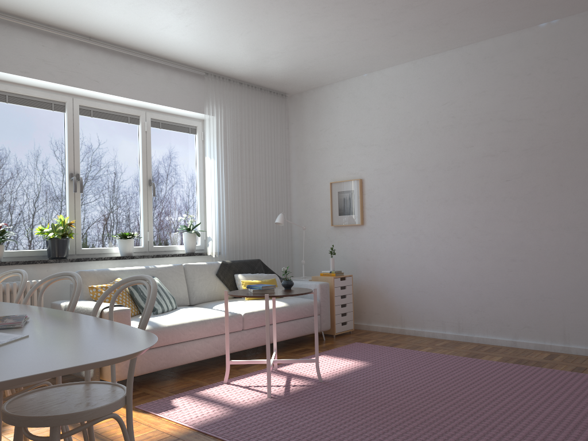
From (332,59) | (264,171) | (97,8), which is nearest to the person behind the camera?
(97,8)

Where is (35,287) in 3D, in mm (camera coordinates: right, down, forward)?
(-1250, 283, 2459)

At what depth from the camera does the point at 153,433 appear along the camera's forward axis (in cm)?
280

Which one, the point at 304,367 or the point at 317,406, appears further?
the point at 304,367

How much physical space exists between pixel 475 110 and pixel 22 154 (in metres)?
4.17

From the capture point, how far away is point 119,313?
3.52 m

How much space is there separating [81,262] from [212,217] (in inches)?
58.1

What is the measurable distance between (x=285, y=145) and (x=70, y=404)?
501 centimetres

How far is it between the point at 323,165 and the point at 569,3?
9.80 feet

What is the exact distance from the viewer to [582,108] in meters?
4.32

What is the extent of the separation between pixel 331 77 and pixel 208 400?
13.0 feet

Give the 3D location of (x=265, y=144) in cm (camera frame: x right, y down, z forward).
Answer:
(-35, -101, 612)

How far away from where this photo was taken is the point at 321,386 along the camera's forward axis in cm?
356

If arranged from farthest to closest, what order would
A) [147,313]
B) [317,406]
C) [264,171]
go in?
[264,171], [317,406], [147,313]

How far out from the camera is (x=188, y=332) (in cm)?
392

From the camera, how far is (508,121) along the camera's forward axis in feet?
15.5

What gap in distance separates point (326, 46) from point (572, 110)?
7.46ft

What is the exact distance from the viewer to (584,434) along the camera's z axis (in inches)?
102

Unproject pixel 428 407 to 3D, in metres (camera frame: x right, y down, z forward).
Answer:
(0.81, 1.07, 3.06)

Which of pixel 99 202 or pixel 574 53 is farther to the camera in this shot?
pixel 99 202

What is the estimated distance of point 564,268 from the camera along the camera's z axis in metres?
4.42

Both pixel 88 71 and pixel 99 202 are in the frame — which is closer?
pixel 88 71

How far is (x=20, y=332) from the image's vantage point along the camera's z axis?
5.27 ft
